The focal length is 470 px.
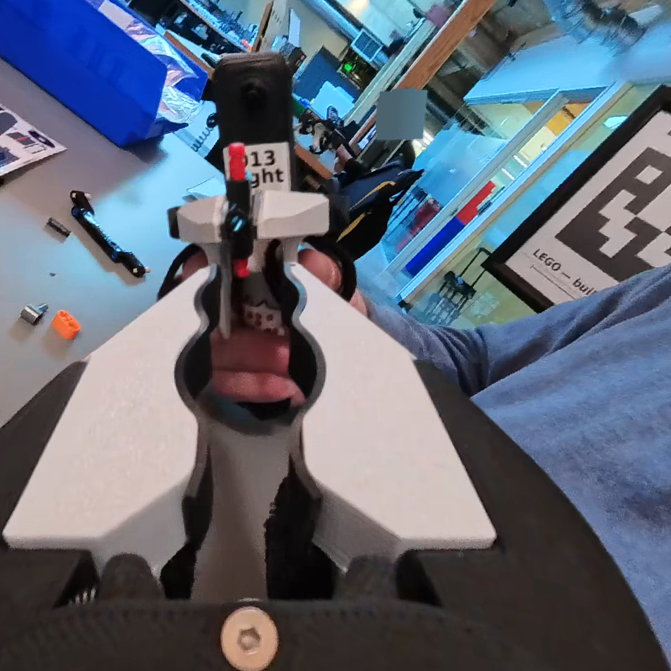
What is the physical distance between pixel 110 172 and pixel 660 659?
1.552ft

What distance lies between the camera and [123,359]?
88 mm

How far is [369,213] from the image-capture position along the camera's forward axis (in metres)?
2.244

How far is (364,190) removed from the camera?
91.84 inches

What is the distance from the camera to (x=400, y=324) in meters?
0.394

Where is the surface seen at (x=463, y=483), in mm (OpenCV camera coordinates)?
(18, 22, 75)

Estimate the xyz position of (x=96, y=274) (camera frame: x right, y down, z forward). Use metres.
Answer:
(-0.161, -0.042, 0.285)

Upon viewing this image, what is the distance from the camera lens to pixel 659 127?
2.239 ft

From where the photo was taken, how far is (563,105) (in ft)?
16.290

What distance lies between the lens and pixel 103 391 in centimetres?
8.1

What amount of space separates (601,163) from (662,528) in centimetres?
64.5

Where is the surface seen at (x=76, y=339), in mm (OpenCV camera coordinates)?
(-142, 1, 232)

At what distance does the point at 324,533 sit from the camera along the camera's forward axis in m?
0.073

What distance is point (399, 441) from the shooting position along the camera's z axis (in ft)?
0.265
